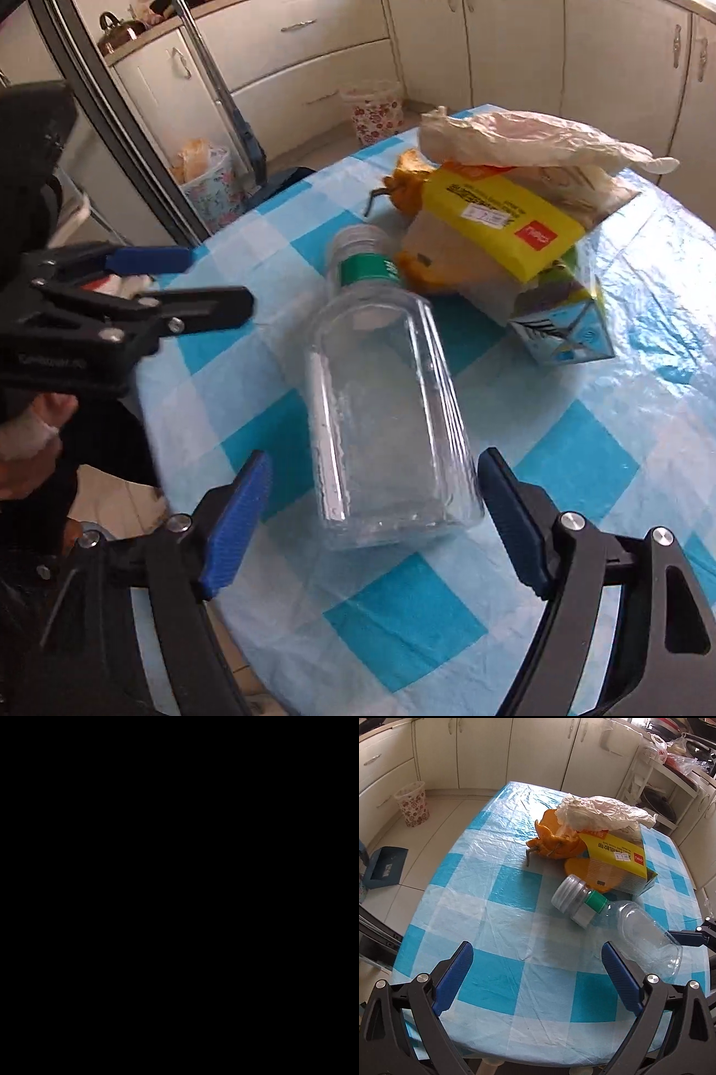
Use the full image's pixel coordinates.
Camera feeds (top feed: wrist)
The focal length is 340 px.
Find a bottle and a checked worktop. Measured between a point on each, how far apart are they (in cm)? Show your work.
Bottle: at (385, 407), depth ≈ 11.6 cm
Checked worktop: at (650, 441), depth ≈ 13.5 cm
Difference in the image plane ≈ 14.7 cm
Depth difference = 13.5 - 11.6 = 1.9 cm
Total distance = √(difference in the image plane² + depth difference²) = √(14.7² + 1.9²) = 14.8 cm
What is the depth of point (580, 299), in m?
0.120
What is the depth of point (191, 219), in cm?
49.4
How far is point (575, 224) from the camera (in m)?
0.125
